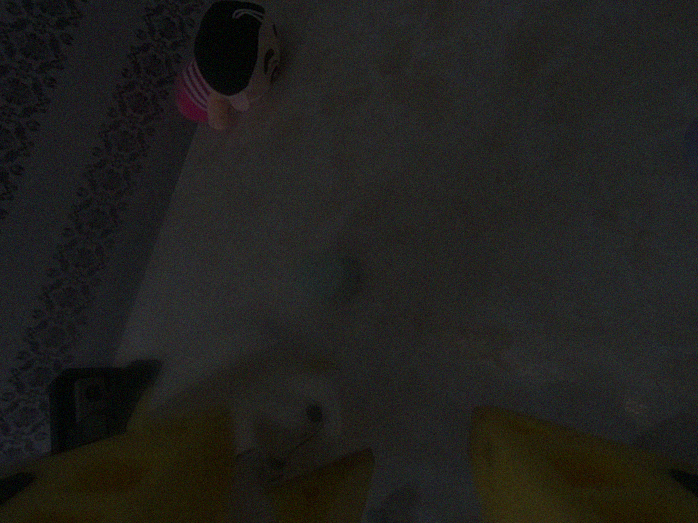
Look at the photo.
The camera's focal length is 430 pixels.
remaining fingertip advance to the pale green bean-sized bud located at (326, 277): 10 inches
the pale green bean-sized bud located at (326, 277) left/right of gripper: Left
